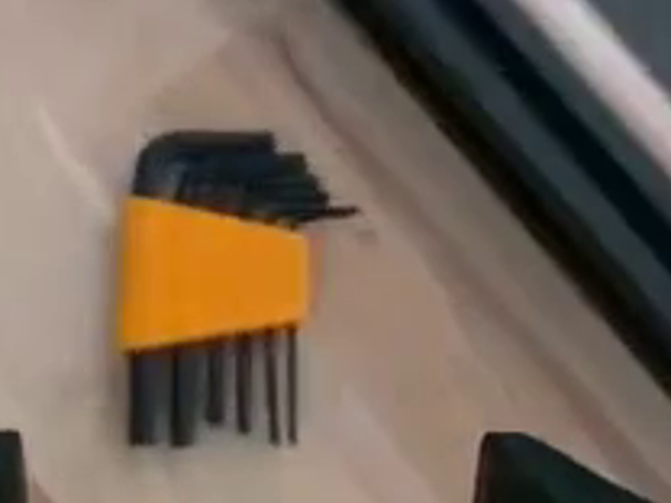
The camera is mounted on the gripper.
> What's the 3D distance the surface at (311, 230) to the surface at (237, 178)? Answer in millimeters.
18 mm
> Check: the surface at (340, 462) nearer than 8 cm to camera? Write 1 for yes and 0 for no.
0
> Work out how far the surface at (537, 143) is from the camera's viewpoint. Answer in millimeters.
199 mm
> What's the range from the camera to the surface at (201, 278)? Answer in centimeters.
19.3 cm
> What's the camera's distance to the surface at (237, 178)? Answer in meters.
0.200 m
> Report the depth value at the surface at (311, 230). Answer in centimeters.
20.6 cm
